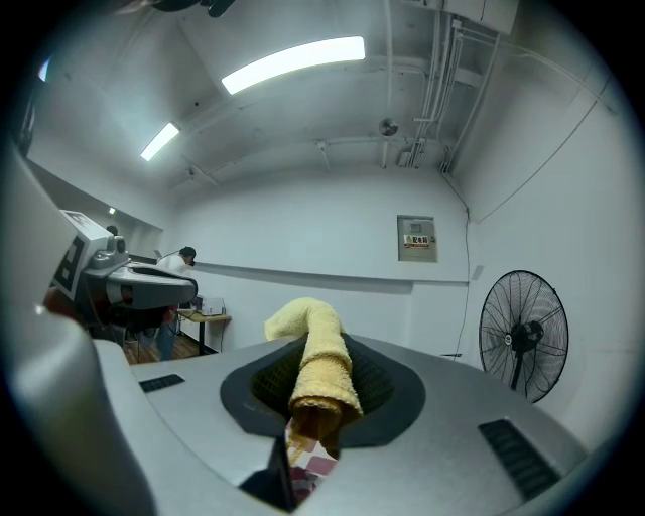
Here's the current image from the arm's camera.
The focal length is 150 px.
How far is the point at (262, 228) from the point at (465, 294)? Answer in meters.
They're about 2.630m apart.

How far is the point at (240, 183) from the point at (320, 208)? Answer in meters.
They're about 1.686m apart.

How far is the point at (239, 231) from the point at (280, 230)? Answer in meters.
They're about 0.735m apart.

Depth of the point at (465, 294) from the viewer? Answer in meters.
The camera is 1.282m from the point at (465, 294).

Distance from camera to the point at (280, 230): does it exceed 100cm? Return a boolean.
True

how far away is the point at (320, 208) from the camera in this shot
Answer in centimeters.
The camera is 186.1cm from the point at (320, 208).

